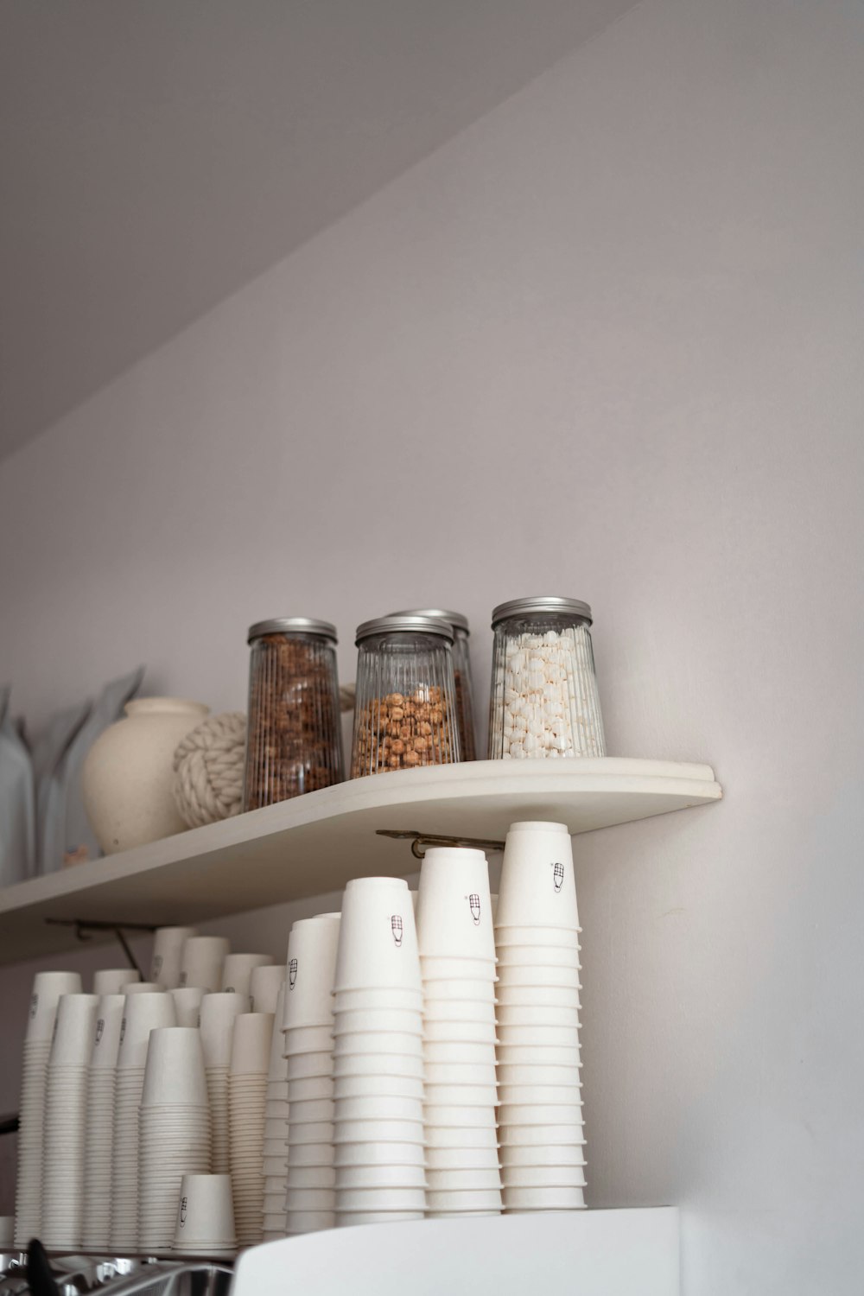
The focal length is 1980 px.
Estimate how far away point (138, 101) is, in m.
2.386
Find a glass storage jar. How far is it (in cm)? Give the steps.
Pixel: (292, 710)
Edges: (287, 800), (297, 617)
Size in pixels = √((297 - 287)² + (800 - 617)²) = 183 px
Physical size ≈ 19.4 cm
Depth = focal length × physical size / size in pixels = 1980 × 19.4 / 183 = 209.9 cm
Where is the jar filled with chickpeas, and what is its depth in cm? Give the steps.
Pixel: (404, 696)
Edges: (399, 769), (409, 616)
Size in pixels = √((409 - 399)² + (769 - 616)²) = 153 px
Physical size ≈ 15.2 cm
Depth = focal length × physical size / size in pixels = 1980 × 15.2 / 153 = 196.7 cm
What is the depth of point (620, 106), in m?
2.167
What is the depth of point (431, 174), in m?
2.440
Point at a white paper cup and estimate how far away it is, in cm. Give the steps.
Pixel: (454, 905)
Edges: (451, 847), (457, 956)
Size in pixels = √((457 - 451)² + (956 - 847)²) = 109 px
Physical size ≈ 9.9 cm
Depth = focal length × physical size / size in pixels = 1980 × 9.9 / 109 = 179.8 cm
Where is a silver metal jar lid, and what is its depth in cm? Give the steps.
Pixel: (540, 608)
Edges: (492, 612), (588, 606)
Size in pixels = √((588 - 492)² + (612 - 606)²) = 96 px
Physical size ≈ 9.3 cm
Depth = focal length × physical size / size in pixels = 1980 × 9.3 / 96 = 191.8 cm
